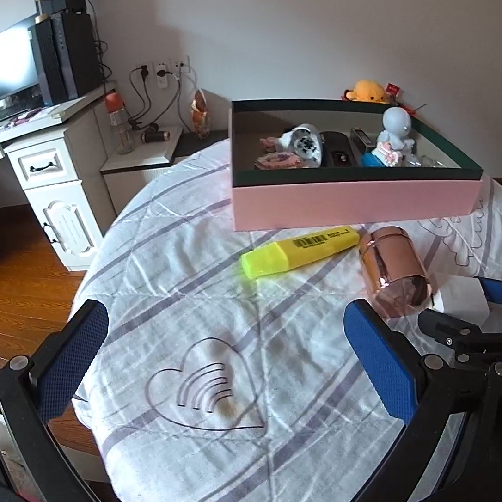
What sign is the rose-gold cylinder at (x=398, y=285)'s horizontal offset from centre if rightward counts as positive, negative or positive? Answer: positive
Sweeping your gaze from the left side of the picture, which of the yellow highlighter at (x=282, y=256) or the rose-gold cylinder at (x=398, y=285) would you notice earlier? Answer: the yellow highlighter
